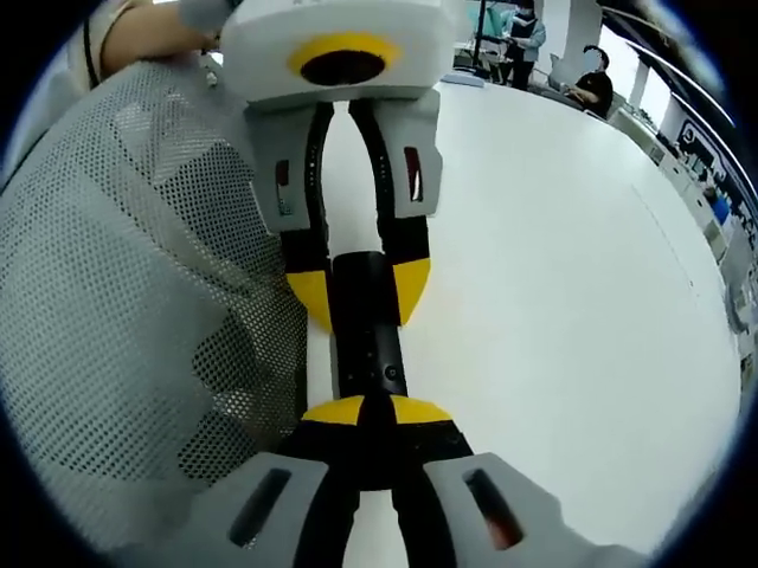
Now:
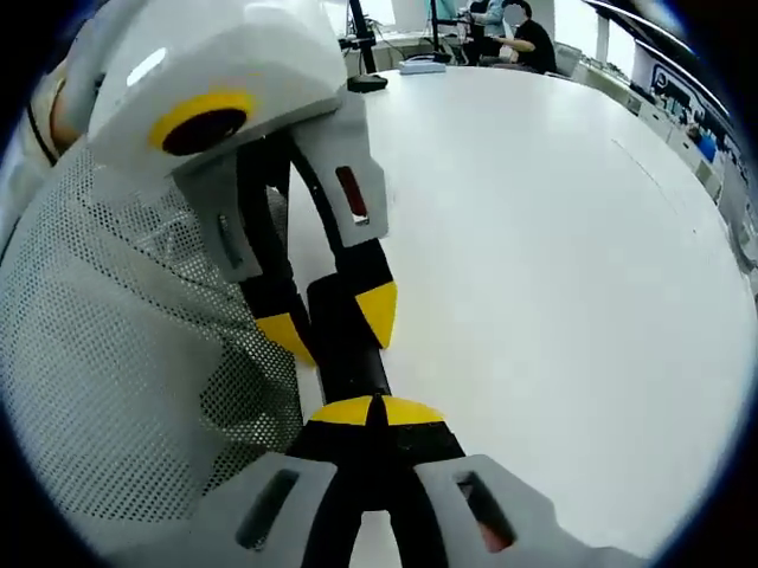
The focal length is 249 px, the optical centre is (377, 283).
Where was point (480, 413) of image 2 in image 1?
[483, 404]
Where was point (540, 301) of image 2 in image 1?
[547, 311]
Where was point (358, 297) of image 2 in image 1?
[395, 267]
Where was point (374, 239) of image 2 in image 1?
[423, 216]
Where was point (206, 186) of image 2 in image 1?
[273, 132]
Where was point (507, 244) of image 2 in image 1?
[524, 255]
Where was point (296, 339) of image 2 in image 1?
[323, 299]
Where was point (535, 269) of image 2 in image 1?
[546, 282]
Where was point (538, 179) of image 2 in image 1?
[558, 204]
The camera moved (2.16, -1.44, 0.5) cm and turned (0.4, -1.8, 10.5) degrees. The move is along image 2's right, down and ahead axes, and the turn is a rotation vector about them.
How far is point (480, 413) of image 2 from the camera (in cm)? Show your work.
In image 1: (483, 404)
Lens distortion: too large to triangulate
Depth by eye: about 12.4 cm
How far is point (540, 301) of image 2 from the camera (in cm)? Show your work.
In image 1: (547, 311)
Lens distortion: too large to triangulate
Depth by eye: about 14.9 cm
